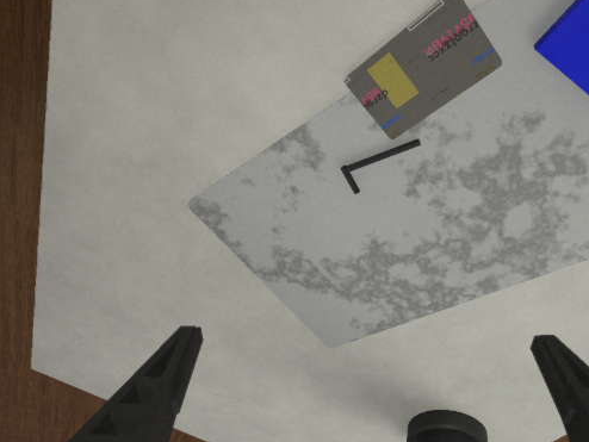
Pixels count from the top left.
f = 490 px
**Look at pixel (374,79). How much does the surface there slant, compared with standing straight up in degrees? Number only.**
90

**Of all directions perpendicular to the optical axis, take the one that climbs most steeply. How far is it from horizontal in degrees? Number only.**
39

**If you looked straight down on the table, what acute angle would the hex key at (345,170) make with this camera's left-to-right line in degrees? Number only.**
31

